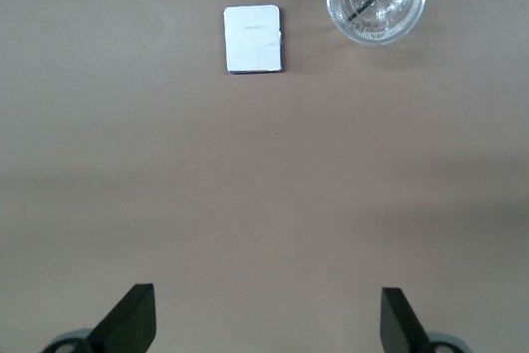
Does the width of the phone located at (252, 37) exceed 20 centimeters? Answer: No.
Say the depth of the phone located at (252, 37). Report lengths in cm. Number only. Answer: 52.0
